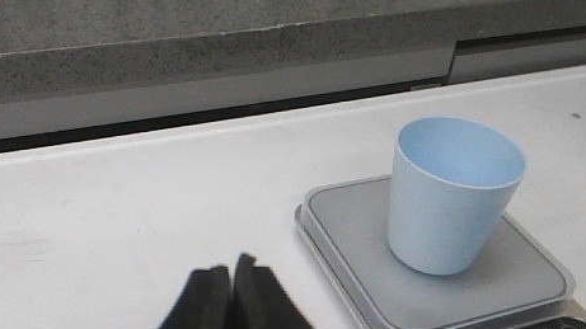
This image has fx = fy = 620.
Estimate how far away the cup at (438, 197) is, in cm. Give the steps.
Physical size ≈ 10.2 cm
Edges: (406, 263), (476, 122)
Size in pixels = √((476 - 406)² + (263 - 122)²) = 157 px
Depth = focal length · physical size / size in pixels = 620 · 10.2 / 157 = 40.3 cm
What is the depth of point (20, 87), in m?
0.529
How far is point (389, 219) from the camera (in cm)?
42.1
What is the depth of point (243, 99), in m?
0.624
